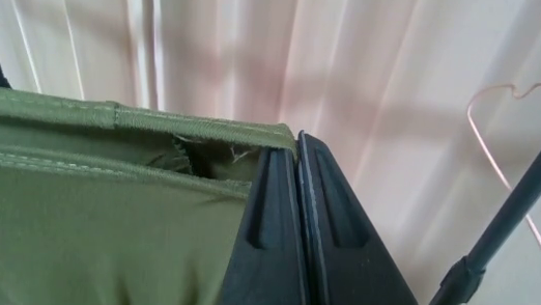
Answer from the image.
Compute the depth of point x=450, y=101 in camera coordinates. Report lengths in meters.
Around 0.520 meters
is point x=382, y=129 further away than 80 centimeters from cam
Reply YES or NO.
NO
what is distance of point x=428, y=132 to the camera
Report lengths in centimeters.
Around 56.1 centimeters
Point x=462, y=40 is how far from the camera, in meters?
Around 0.464 meters
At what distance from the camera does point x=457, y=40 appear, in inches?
Around 18.3 inches
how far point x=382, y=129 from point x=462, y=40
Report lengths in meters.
Around 0.178 meters
